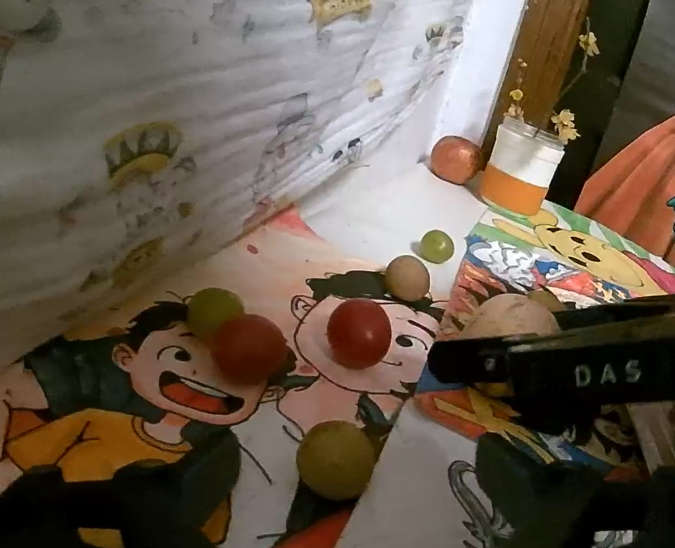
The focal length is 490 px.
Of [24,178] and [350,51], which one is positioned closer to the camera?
[24,178]

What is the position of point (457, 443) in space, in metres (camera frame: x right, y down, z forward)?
(0.050, 0.070, 0.189)

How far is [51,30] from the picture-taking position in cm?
10.3

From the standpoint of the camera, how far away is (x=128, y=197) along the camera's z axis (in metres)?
0.156

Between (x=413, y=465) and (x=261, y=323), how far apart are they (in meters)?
0.085

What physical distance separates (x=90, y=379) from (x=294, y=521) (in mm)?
98

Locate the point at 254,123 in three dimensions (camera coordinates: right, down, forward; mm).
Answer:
(-38, -69, 213)

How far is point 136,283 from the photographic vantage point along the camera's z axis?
196 millimetres

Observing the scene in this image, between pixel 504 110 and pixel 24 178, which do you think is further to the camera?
pixel 504 110

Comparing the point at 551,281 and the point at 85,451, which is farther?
the point at 551,281

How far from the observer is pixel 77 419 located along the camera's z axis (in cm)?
15.3

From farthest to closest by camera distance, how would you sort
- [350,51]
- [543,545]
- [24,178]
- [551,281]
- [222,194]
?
[551,281]
[350,51]
[222,194]
[24,178]
[543,545]

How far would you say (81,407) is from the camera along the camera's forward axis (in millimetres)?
158

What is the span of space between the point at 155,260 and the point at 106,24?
0.343ft

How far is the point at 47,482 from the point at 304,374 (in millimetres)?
144

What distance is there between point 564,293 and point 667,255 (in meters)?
0.577

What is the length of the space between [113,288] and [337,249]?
18.2 centimetres

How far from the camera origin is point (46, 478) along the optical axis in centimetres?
8.2

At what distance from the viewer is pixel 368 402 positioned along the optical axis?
8.21 inches

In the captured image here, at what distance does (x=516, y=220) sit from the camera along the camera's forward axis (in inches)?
21.33

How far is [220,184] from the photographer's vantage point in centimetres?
21.3

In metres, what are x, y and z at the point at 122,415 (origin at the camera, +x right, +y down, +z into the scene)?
(-0.081, 0.051, 0.163)

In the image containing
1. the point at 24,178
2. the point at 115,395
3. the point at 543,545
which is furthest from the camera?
the point at 115,395
